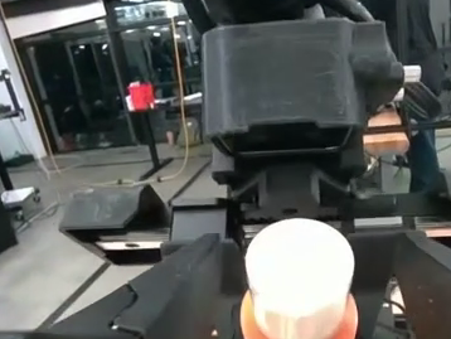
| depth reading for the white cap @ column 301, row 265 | 10 cm |
